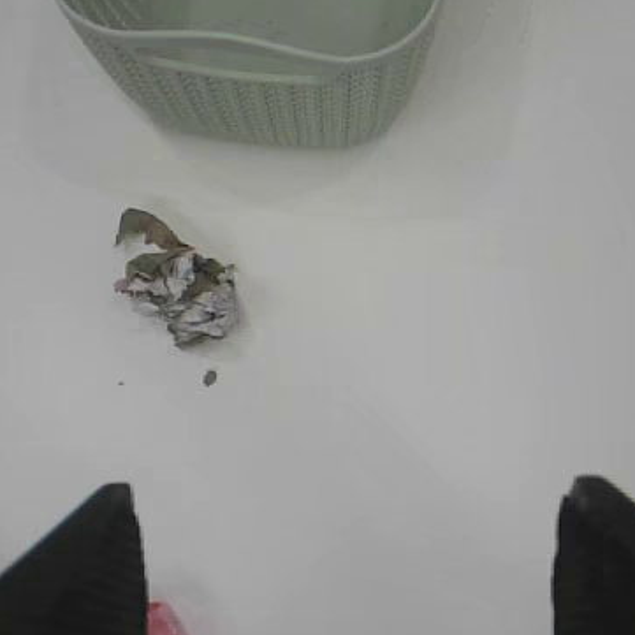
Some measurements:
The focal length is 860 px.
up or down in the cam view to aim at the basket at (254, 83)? up
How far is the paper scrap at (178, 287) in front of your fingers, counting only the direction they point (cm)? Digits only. 23.7
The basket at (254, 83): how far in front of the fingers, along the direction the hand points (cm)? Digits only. 23.5
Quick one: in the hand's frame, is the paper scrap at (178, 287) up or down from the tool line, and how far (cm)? down 6.3
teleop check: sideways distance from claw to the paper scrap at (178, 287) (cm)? left 6.6
